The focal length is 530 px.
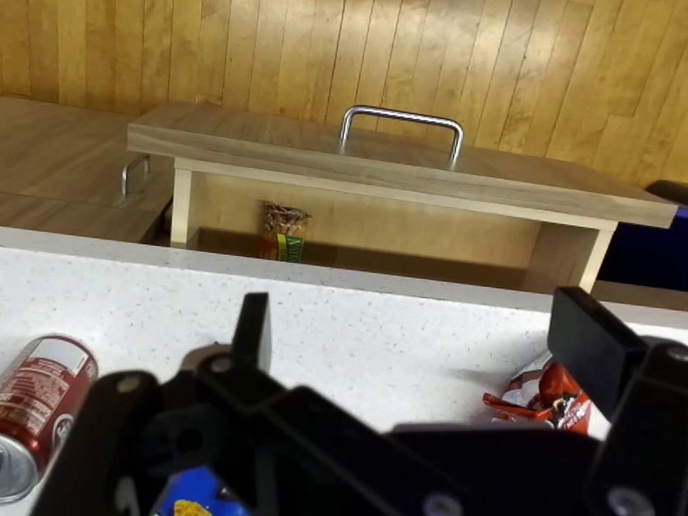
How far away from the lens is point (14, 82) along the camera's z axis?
1127mm

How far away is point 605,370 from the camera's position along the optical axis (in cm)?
13.6

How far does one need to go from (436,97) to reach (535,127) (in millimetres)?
245

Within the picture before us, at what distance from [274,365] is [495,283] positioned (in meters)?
0.252

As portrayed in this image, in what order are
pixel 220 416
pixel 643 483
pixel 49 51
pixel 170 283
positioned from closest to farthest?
1. pixel 643 483
2. pixel 220 416
3. pixel 170 283
4. pixel 49 51

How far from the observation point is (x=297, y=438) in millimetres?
86

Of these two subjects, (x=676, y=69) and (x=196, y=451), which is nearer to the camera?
(x=196, y=451)

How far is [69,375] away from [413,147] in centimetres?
34.0

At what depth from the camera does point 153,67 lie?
1146mm

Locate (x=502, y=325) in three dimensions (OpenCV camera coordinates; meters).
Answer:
(0.118, 0.051, 0.402)

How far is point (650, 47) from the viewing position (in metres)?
1.219

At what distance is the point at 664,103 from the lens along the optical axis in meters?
1.267

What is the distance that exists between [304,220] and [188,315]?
0.168 meters

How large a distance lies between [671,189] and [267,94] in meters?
0.985

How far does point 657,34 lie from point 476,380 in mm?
1150

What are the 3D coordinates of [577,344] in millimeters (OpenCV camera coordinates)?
(64, 24, 150)

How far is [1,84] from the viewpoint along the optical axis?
1.126 metres

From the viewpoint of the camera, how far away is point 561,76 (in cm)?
122.2

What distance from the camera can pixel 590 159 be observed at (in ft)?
4.250

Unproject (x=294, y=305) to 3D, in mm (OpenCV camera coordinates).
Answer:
(-36, 35, 379)

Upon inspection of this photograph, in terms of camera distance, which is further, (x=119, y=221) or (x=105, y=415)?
(x=119, y=221)

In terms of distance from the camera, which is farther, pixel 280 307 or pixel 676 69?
pixel 676 69

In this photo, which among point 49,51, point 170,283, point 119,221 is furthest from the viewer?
point 49,51
